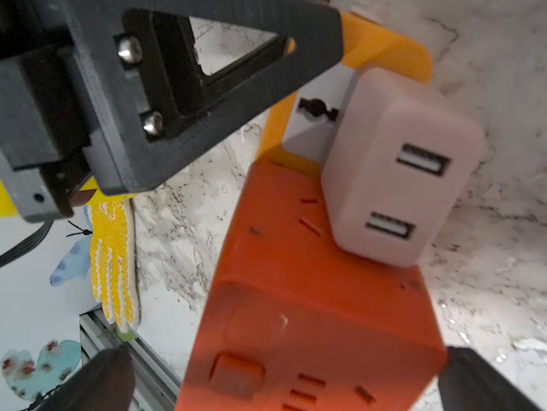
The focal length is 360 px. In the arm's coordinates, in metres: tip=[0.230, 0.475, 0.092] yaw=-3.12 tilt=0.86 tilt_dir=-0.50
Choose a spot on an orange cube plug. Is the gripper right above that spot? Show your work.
Orange cube plug: at (308, 337)
Going straight down, the gripper lands at: (277, 373)
Gap right in the picture: about 0.011 m
Gap up in the picture: about 0.015 m
Picture right, in the arm's axes = (cos(yaw), sin(yaw)) = (cos(-3.12), sin(-3.12)) = (-1.000, -0.022)
Picture up, in the arm's axes = (-sin(yaw), cos(yaw)) = (0.022, -1.000)
Move = gap right * picture right + gap up * picture up = 0.011 * (-1.000, -0.022) + 0.015 * (0.022, -1.000) = (-0.011, -0.015) m
Goal = tip + move = (0.230, 0.475) + (-0.011, -0.015) = (0.219, 0.460) m
Distance to move = sqrt((-0.011)^2 + (-0.015)^2) = 0.019 m
Lined up (within 0.02 m)? 0.019 < 0.02, so yes
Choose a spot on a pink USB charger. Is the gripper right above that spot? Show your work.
Pink USB charger: at (398, 170)
Going straight down, the gripper lands at: (277, 373)
Gap right in the picture: about 0.023 m
Gap up in the picture: about 0.051 m
Picture right, in the arm's axes = (cos(yaw), sin(yaw)) = (cos(-3.12), sin(-3.12)) = (-1.000, -0.022)
Picture up, in the arm's axes = (-sin(yaw), cos(yaw)) = (0.022, -1.000)
Move = gap right * picture right + gap up * picture up = 0.023 * (-1.000, -0.022) + 0.051 * (0.022, -1.000) = (-0.022, -0.052) m
Goal = tip + move = (0.230, 0.475) + (-0.022, -0.052) = (0.208, 0.423) m
Distance to move = sqrt((-0.022)^2 + (-0.052)^2) = 0.056 m
Lined up (within 0.02 m)? 0.056 >= 0.02, so no
